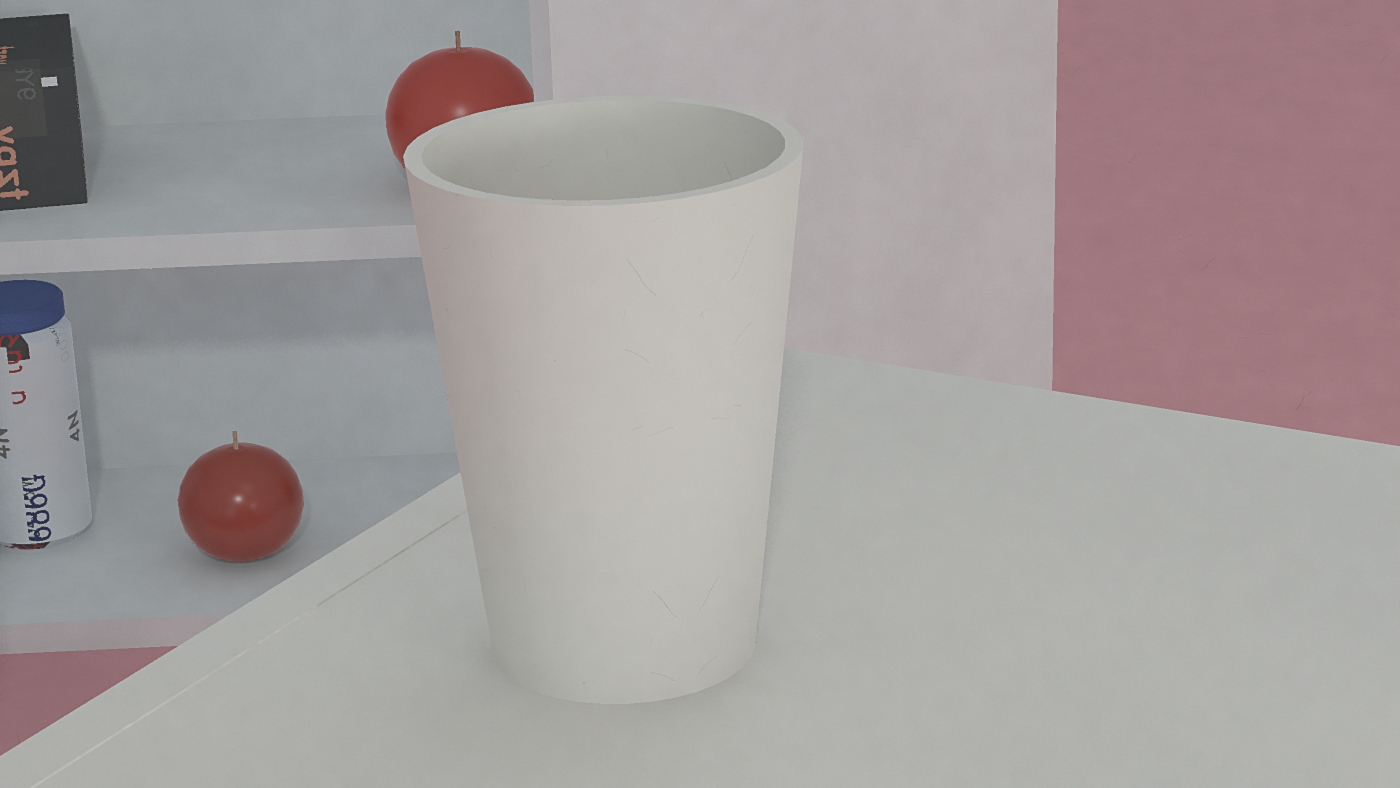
Question: Need the closer of point (886, 749) and point (1386, 434) to the camera. Reply in plain English.
Answer: That would be point (886, 749).

Question: From this vantage point, how far off is the cup near (613, 376)? Reply in plain English.
Answer: It's roughly 0.47 m from the lens.

Question: Camera distance of point (749, 64)? Reply in plain English.
Answer: 1.33 m, roughly.

Question: Which is farther from the spot the photo was taken from, point (375, 365) or point (1233, 143)? Reply in plain English.
Answer: I think point (1233, 143).

Question: Find the distance between point (1338, 664) and the camera. Reply in plain English.
Answer: Somewhere near 0.51 m.

Question: Depth of point (1043, 256) from the viewer? Reply in plain English.
Answer: I'd estimate 1.49 m.

